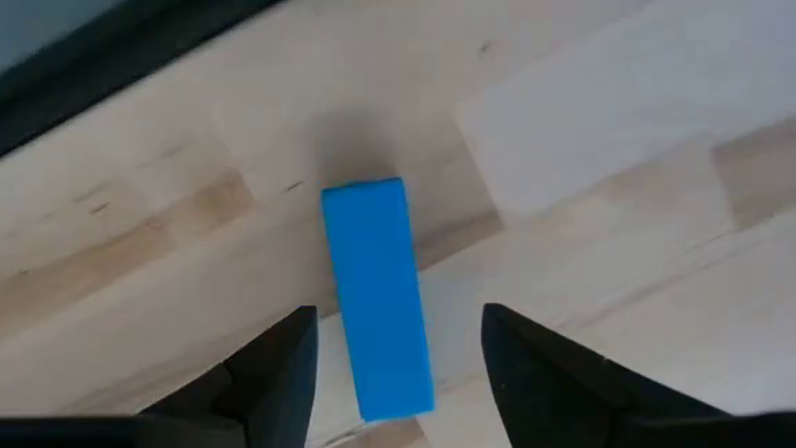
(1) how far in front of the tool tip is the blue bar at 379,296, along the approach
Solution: Approx. 2.8 cm.
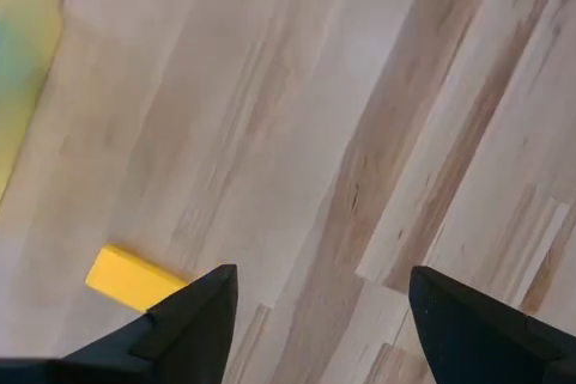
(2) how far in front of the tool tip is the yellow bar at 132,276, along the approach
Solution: Approx. 13.5 cm.
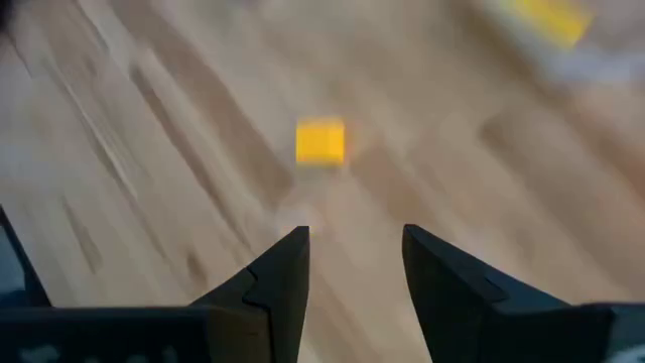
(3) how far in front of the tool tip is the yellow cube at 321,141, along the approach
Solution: Approx. 15.0 cm.
